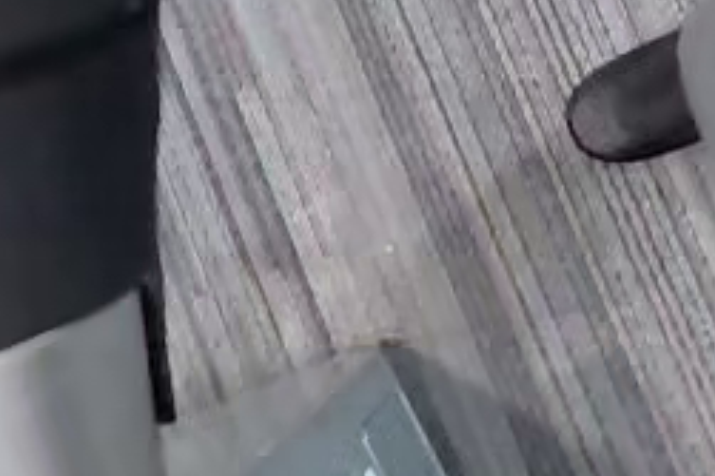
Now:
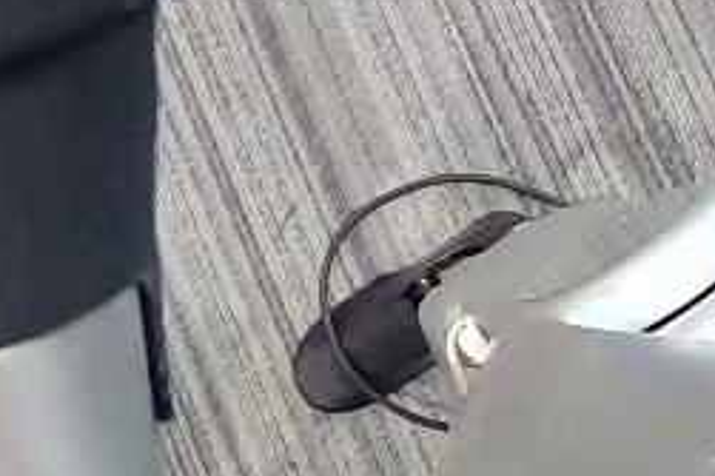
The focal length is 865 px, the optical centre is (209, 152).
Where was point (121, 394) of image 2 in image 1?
on the gripper
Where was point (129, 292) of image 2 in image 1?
on the gripper
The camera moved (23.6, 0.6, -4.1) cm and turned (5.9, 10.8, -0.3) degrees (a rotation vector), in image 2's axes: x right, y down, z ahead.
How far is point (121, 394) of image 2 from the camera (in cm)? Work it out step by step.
Same point in image 1: it moves with the camera, so can't triangulate
Depth ≈ 6.9 cm
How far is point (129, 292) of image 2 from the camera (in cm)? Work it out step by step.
Same point in image 1: it moves with the camera, so can't triangulate
Depth ≈ 6.7 cm
